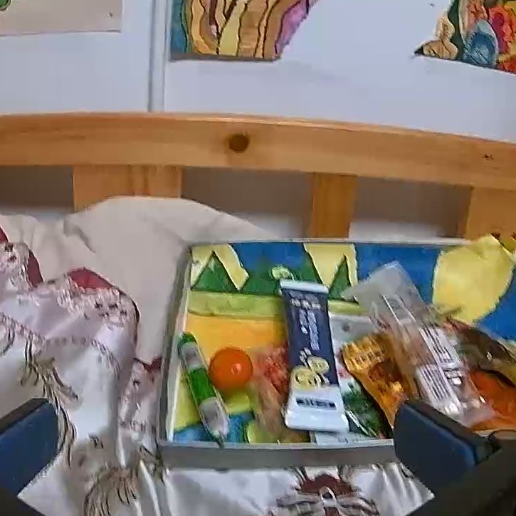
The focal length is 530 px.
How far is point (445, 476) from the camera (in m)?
0.105
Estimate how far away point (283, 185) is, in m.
0.565
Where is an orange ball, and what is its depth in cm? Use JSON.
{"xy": [232, 368], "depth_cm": 38.6}
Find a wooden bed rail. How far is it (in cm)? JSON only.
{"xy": [114, 153], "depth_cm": 53.5}
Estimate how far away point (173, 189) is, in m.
0.553
